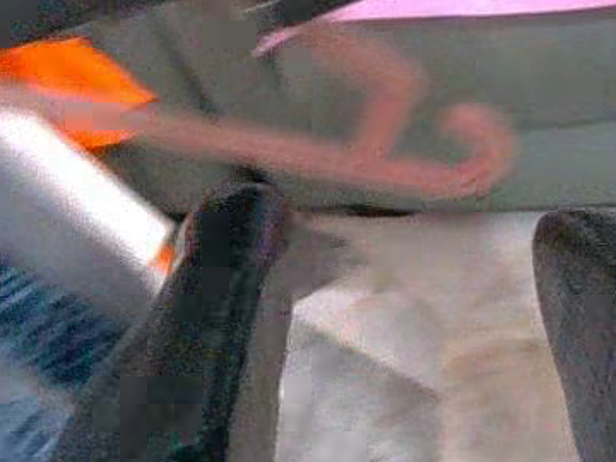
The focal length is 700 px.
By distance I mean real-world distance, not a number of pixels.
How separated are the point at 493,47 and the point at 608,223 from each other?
78.1 cm

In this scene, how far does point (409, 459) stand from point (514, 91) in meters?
0.483

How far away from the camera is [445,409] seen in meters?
0.913

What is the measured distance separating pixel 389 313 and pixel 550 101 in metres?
0.400

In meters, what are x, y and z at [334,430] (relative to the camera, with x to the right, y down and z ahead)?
(0.038, 0.266, 0.953)

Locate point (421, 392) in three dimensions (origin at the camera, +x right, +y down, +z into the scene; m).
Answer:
(0.155, 0.217, 0.942)

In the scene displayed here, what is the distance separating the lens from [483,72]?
0.847 meters

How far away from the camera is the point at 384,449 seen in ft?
2.979

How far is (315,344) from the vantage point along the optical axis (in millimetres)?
1074

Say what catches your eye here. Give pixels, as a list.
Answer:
- pink hanger [401, 125]

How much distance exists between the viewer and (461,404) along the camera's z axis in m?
0.908

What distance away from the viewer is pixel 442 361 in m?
0.964

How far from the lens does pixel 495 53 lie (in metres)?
0.820

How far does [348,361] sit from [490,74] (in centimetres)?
45.7

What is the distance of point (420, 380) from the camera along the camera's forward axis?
958 mm
